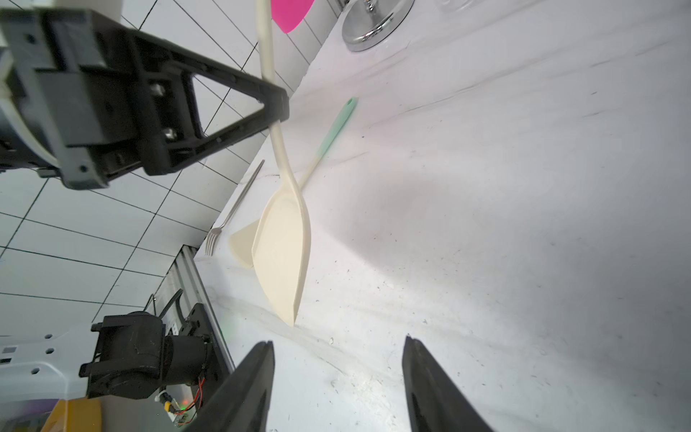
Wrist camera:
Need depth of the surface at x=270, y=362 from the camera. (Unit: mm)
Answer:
94 mm.
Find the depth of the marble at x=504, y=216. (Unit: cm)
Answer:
22.5 cm.
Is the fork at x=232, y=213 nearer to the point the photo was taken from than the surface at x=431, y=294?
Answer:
No.
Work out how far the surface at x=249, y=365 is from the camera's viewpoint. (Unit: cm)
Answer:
7.9 cm.
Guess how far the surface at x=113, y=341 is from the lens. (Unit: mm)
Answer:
303 mm.
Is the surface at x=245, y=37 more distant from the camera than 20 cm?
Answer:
Yes.
